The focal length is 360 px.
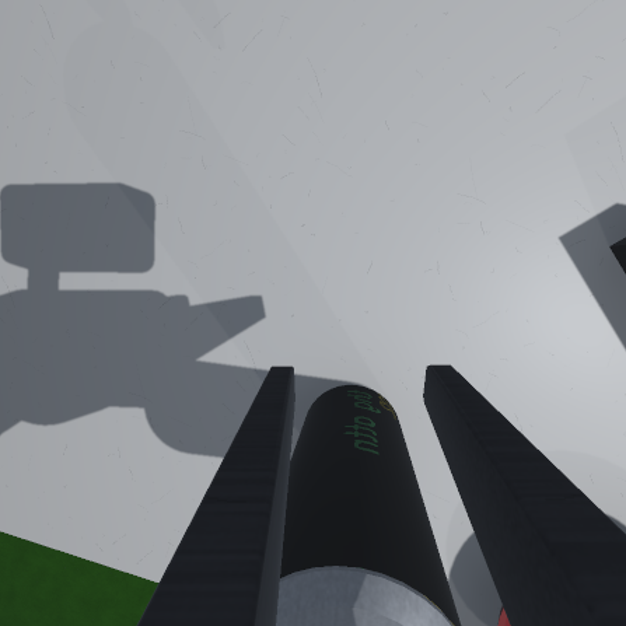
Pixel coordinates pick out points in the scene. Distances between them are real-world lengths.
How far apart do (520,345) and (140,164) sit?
0.228m

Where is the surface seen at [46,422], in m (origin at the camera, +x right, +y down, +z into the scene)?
(-0.163, 0.067, 0.226)

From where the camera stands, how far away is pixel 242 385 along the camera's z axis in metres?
0.209

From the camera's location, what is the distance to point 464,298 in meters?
0.189

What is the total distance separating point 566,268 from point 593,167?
0.165ft

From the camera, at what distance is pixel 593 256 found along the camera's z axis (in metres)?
0.180

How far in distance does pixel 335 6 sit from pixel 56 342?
24.2 cm

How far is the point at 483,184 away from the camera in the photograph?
182mm

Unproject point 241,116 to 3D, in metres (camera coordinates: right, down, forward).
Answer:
(-0.038, -0.105, 0.194)

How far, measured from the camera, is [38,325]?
220 millimetres

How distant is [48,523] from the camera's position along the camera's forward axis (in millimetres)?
233

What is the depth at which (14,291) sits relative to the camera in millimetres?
220

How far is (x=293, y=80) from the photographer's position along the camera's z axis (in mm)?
189

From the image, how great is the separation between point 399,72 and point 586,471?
0.757ft
